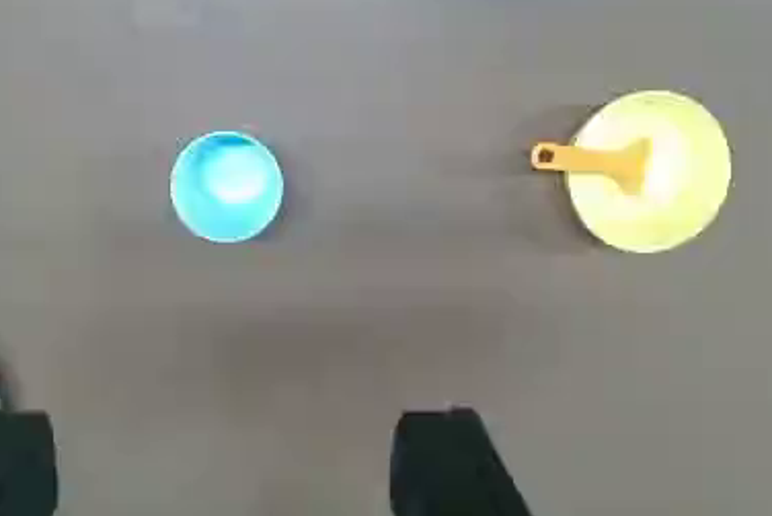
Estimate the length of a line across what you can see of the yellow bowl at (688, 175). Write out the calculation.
Physical size ~ 11.9 cm
Opposite edges: (648, 91), (648, 251)
Size in pixels = 251 - 91 = 160 px
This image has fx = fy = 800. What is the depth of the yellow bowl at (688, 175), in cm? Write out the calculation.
Depth = focal length * physical size / size in pixels = 800 * 11.9 / 160 = 59.5 cm
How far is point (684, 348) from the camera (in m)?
0.641
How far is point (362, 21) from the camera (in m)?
0.607
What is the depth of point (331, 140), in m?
0.619
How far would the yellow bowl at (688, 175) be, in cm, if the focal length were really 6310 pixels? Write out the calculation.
Depth = focal length * physical size / size in pixels = 6310 * 11.9 / 160 = 469.3 cm
